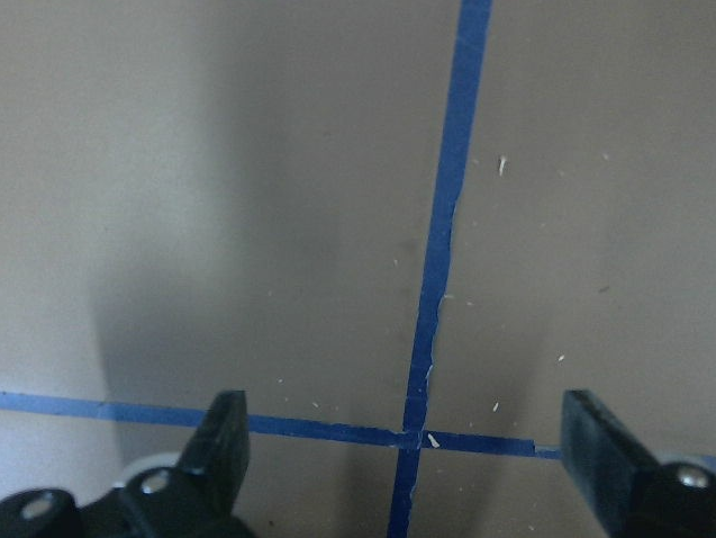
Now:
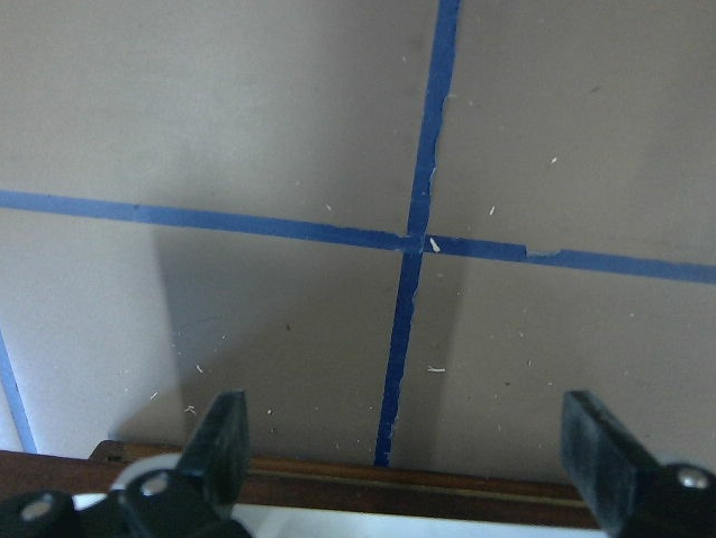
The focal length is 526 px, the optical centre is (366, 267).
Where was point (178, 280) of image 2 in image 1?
hidden
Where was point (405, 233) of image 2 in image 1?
[400, 430]
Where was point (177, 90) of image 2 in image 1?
[147, 290]
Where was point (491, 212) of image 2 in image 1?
[495, 408]
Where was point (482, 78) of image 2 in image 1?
[481, 279]
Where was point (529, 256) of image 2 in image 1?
[538, 450]
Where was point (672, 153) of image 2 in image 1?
[688, 350]
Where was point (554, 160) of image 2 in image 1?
[561, 358]
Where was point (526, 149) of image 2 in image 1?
[530, 347]
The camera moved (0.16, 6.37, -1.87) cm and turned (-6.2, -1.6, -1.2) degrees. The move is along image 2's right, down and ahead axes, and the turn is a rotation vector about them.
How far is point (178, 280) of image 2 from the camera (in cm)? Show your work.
In image 1: hidden, so can't triangulate
Depth by eye ~ 28.3 cm
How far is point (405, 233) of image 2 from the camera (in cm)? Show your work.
In image 1: (400, 430)
Lens distortion: small
With the camera's turn undone = (400, 430) rotated by (6.2, 1.6, 1.2) degrees = (411, 370)
Shift in y = 370 - 233 = 137 px
Pixels from centre = 370 - 267 = 103 px
Depth = (focal length * move down - pixels from centre * move ahead) / shift = (526 * 6.37 - 103 * (-1.87)) / 137 = (3350.62 - (-192.61)) / 137 = 3543.23 / 137 = 25.9 cm
